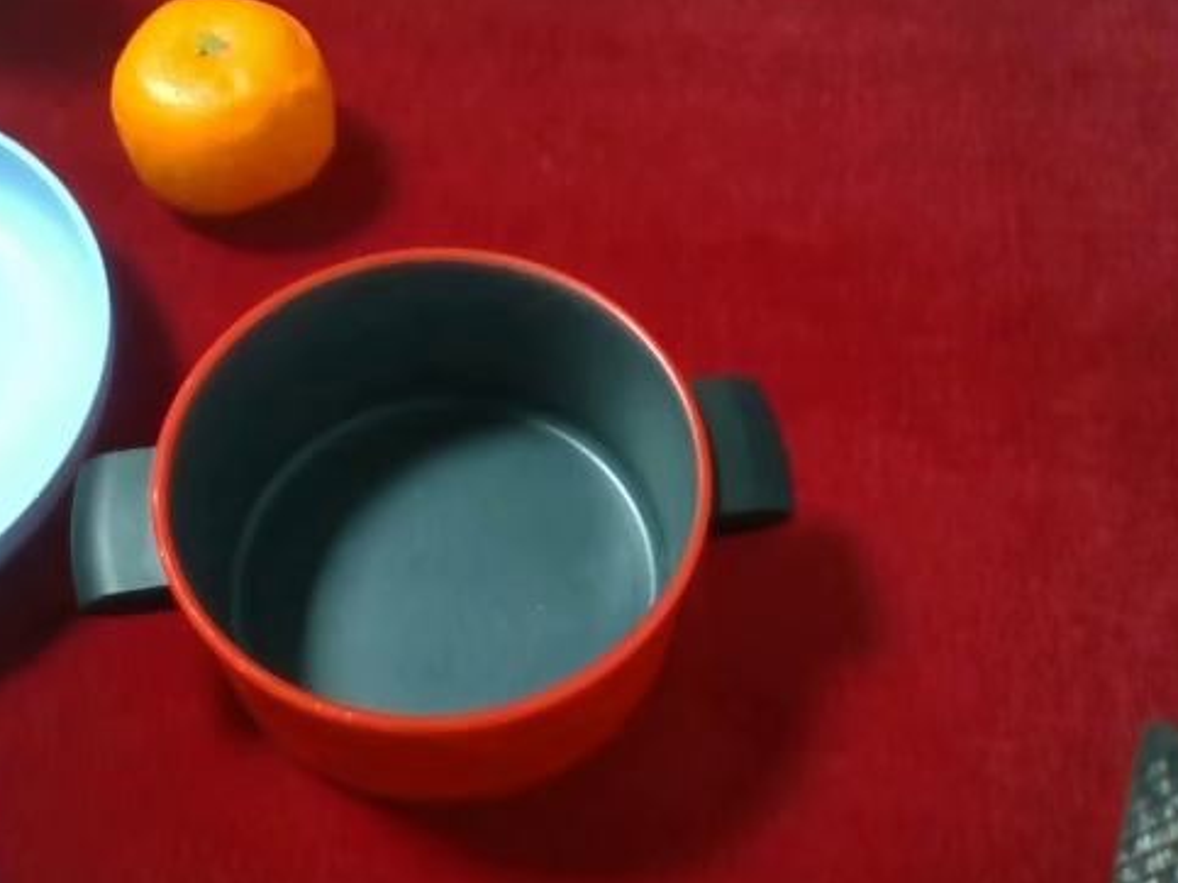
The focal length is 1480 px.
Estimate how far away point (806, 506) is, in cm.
45.5
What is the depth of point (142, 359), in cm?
48.4
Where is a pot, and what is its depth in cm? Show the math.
Location: (437, 759)
Endpoints: (218, 340), (654, 677)
Span in pixels = sqrt((654 - 218)^2 + (677 - 340)^2) = 551 px
Physical span ≈ 14.9 cm
Depth = focal length * physical span / span in pixels = 1480 * 14.9 / 551 = 40.0 cm
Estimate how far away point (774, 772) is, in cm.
41.3
